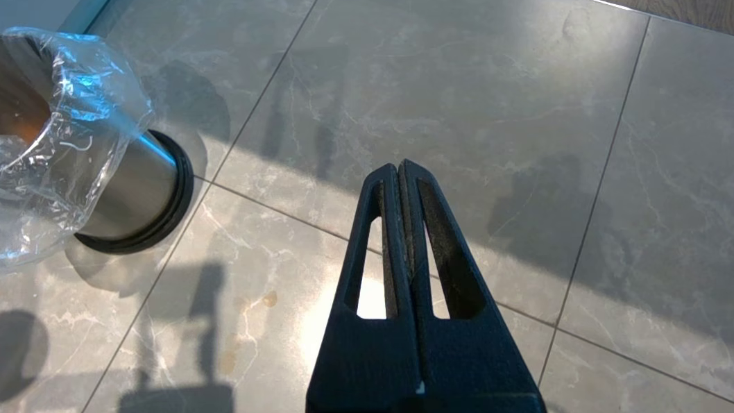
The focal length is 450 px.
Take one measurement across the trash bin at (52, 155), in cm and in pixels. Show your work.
True size ≈ 23.9 cm
Edge pixels: (39, 31), (62, 240)
Size in pixels = √((62 − 39)² + (240 − 31)²) = 210 px
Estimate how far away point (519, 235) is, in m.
0.65
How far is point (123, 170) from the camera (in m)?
0.58
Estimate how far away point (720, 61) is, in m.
0.70
